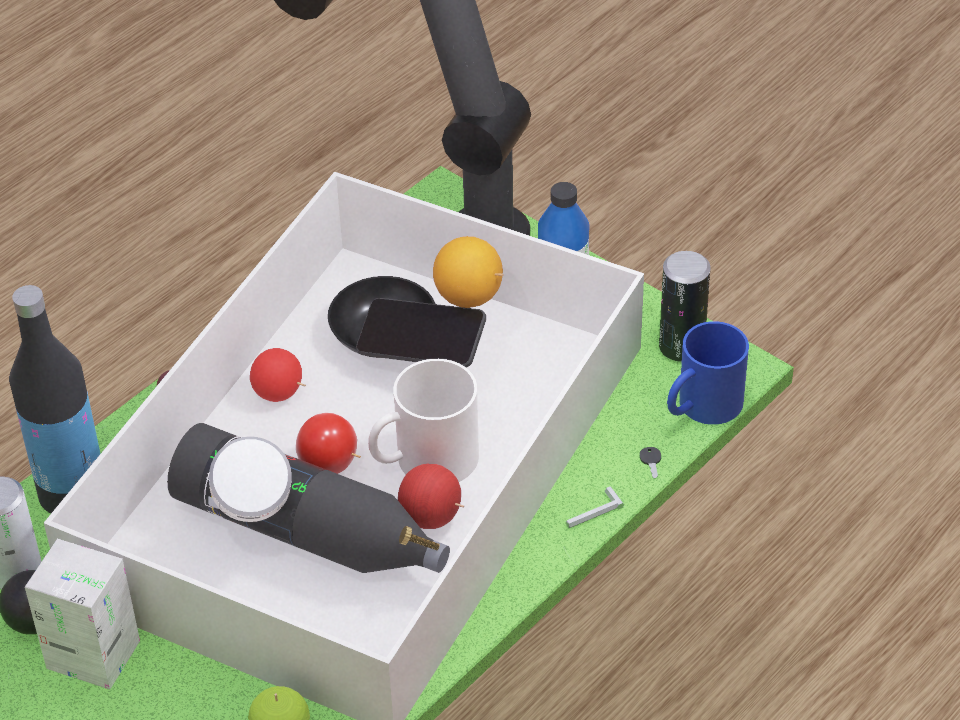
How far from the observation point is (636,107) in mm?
3904

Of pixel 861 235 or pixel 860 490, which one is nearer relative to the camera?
pixel 860 490

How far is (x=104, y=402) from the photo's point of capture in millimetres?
3439

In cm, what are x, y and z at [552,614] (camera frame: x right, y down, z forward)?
(10.2, 35.7, 313.8)

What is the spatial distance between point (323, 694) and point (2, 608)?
0.346m

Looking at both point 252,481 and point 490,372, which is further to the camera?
point 490,372

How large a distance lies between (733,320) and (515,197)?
45.3 cm

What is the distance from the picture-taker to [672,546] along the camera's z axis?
126.73 inches

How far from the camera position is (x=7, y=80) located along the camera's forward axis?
13.092ft

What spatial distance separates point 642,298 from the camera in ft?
8.333

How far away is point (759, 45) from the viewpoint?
4.017m

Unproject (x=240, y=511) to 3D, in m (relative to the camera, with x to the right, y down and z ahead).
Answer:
(-0.246, 0.156, 2.299)

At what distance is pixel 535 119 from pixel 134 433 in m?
1.650

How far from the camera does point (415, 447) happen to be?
2418 mm

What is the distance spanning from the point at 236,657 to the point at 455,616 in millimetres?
227

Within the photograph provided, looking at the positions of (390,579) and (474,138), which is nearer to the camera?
(390,579)

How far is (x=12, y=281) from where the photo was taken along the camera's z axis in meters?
3.630
